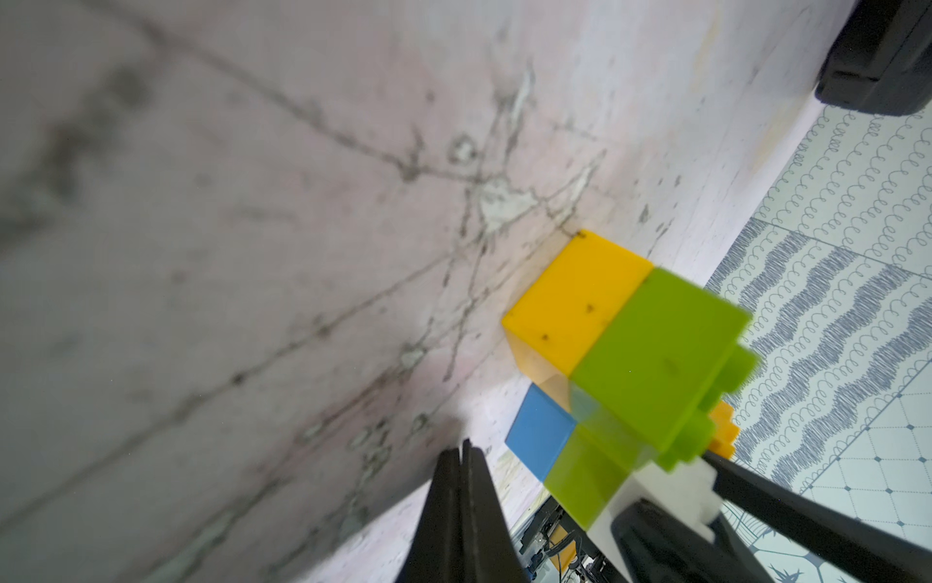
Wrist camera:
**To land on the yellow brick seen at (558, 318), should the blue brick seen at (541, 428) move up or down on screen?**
up

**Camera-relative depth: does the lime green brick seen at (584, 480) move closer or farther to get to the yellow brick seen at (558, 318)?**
closer

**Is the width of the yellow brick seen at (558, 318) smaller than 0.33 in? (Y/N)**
N.

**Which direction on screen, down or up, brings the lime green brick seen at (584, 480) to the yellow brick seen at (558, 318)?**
up

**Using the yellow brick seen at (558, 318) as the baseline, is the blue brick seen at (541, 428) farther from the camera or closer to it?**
farther

